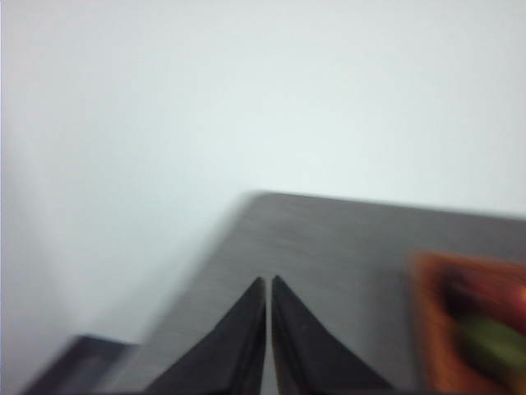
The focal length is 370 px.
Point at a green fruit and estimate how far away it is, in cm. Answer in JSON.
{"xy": [490, 345], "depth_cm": 39.6}
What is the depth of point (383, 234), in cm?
71.7
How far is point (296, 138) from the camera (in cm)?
81.0
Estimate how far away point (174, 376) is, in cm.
7.2
